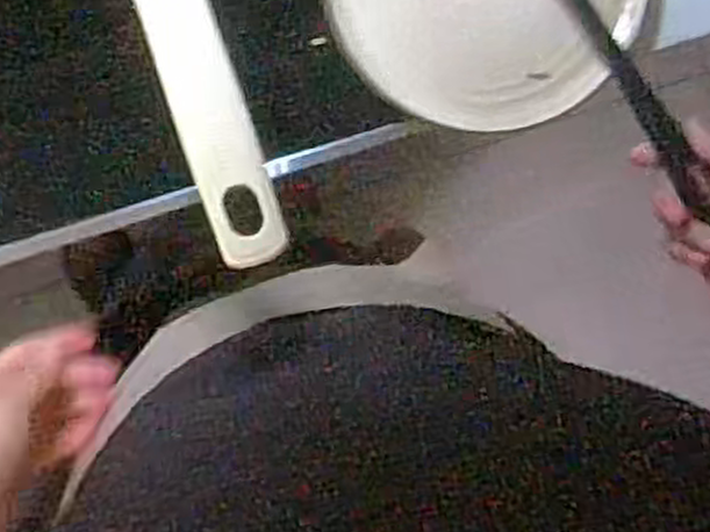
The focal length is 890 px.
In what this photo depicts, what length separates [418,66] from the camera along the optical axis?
539 mm

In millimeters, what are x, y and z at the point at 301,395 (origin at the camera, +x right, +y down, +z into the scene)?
(-25, 58, 419)

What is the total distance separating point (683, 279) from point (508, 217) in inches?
4.42

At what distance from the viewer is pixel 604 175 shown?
557 millimetres

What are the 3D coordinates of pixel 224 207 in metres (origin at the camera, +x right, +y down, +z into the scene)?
(-0.059, -0.027, 0.403)

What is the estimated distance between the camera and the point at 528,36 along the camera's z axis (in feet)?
1.762

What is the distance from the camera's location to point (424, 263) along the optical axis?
62.1 centimetres

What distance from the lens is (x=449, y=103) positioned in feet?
1.800

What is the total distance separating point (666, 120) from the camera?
21.11 inches

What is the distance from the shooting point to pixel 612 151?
0.553 meters

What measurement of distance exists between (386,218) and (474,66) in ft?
0.427

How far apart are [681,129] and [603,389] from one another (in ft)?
0.758

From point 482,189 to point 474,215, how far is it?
0.019m

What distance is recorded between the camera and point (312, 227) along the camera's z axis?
0.628 meters

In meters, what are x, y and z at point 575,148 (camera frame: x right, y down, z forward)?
(0.138, -0.075, 0.560)

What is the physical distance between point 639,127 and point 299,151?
8.33 inches

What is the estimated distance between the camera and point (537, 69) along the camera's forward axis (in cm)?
54.2
